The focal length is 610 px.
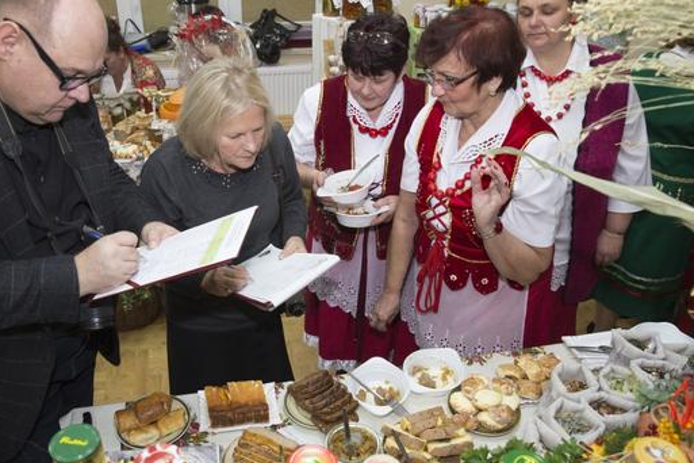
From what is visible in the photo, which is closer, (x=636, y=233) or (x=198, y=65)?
(x=636, y=233)

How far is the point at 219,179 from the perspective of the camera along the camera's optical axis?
1.95 metres

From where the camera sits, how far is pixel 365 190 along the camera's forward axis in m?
2.19

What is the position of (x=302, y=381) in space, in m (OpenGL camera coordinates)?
(-0.12, -0.39, -1.57)

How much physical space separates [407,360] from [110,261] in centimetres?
83

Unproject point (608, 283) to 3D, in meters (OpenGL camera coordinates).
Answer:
(1.24, -0.25, -2.91)

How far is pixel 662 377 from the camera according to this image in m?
1.47

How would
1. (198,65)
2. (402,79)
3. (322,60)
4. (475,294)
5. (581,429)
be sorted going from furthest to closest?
1. (322,60)
2. (198,65)
3. (402,79)
4. (475,294)
5. (581,429)

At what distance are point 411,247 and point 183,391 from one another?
101 cm

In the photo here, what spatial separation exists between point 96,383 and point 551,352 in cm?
229

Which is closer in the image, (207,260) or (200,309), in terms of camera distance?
(207,260)

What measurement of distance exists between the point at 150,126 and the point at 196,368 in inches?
74.7

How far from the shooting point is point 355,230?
241 centimetres

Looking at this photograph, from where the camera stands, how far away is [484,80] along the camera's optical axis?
70.4 inches

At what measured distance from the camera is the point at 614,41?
10.2 ft

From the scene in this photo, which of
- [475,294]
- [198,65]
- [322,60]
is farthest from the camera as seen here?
[322,60]

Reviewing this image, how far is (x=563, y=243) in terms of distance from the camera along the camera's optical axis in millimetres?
2415

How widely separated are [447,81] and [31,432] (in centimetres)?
153

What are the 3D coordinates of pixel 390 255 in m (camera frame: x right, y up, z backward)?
(0.16, -0.09, -2.27)

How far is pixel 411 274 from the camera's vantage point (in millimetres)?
2335

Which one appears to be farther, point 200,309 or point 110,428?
point 200,309

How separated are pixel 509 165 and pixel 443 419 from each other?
2.53ft

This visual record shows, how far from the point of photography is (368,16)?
2.27 m
